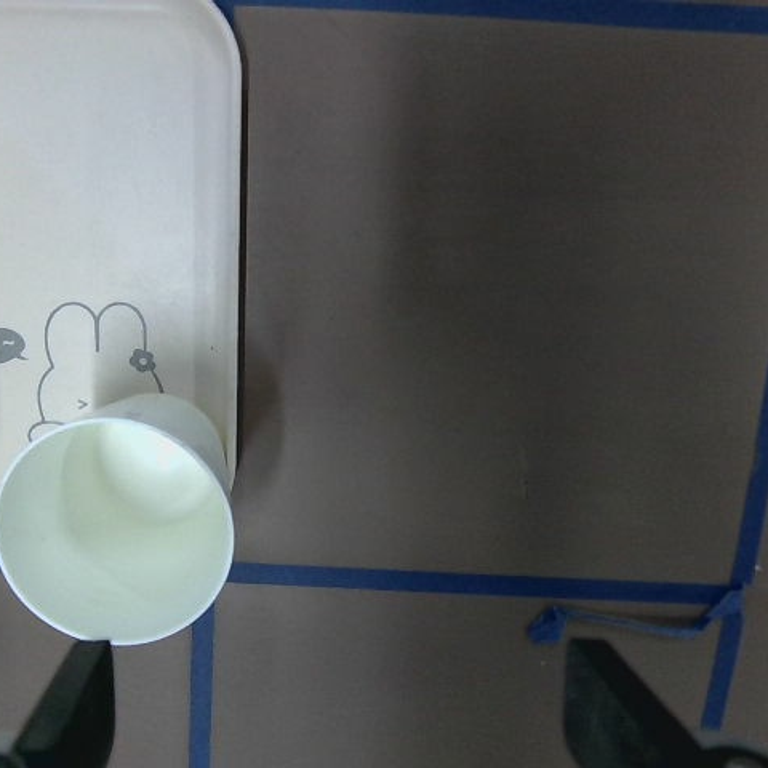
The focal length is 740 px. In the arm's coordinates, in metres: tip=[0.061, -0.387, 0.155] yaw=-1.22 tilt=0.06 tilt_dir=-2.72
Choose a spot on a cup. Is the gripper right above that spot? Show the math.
Cup: pixel (112, 511)
Spot straight below the gripper: (318, 456)
Offset right in the image ~ -0.089 m
Offset up in the image ~ -0.020 m
Image right, in the arm's axes = (cos(yaw), sin(yaw)) = (cos(-1.22), sin(-1.22)) = (0.344, -0.939)
Image up, in the arm's axes = (-sin(yaw), cos(yaw)) = (0.939, 0.344)
Move = offset right * image right + offset up * image up = -0.089 * (0.344, -0.939) + (-0.020) * (0.939, 0.344) = (-0.049, 0.077) m
Target = tip + move = (0.061, -0.387) + (-0.049, 0.077) = (0.012, -0.310) m
Distance to move = sqrt((-0.049)**2 + 0.077**2) = 0.091 m
Lined up (within 0.02 m)? 0.091 >= 0.02, so no
